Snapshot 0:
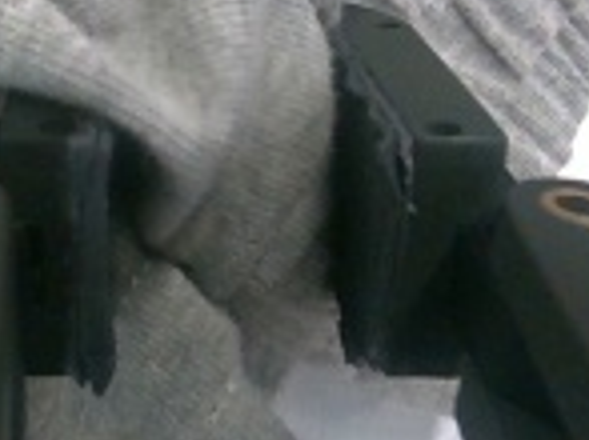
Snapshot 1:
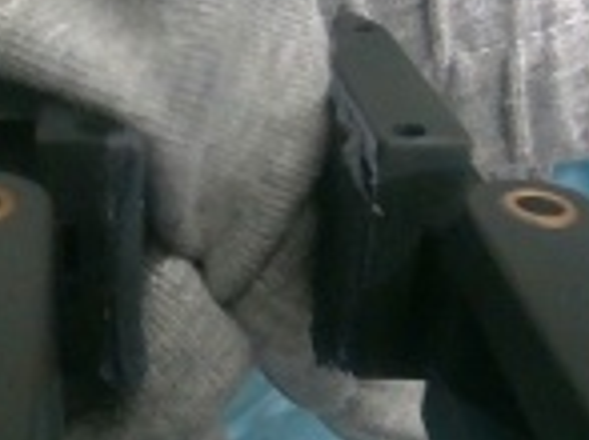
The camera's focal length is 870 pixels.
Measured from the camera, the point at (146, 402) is 3.8 inches away.
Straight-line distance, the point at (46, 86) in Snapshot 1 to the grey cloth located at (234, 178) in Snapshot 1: 0.9 inches.
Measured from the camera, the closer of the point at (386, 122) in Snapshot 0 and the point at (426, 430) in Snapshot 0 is the point at (386, 122) in Snapshot 0.
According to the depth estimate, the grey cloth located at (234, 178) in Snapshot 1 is 3.6 inches from the camera.
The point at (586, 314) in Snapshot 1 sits 2.7 inches from the camera.
